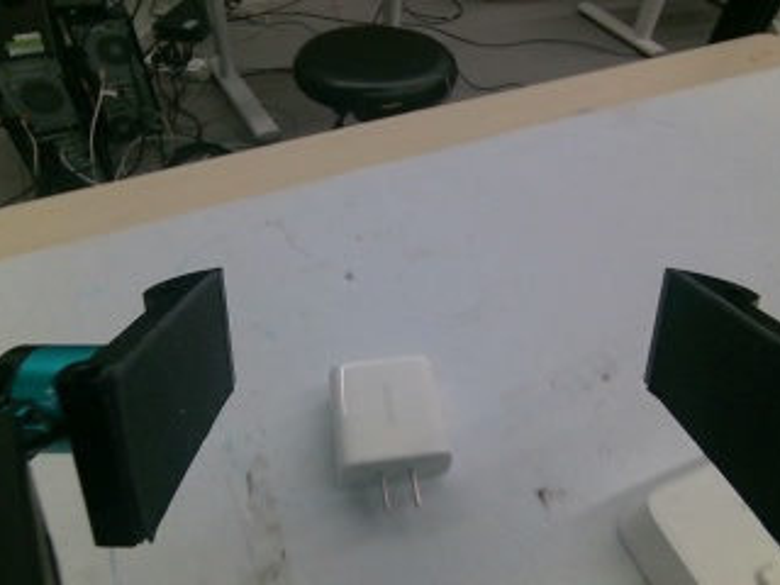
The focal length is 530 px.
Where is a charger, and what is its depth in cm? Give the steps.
Pixel: (391, 427)
Endpoints: (386, 358), (394, 479)
Size in the image = √((394 − 386)² + (479 − 358)²) = 121 px
Real size ≈ 5.2 cm
Distance from the camera = focal length × real size ÷ size in the image = 530 × 5.2 ÷ 121 = 22.8 cm
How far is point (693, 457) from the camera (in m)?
0.245
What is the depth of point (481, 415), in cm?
25.2
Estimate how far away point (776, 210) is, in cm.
37.1
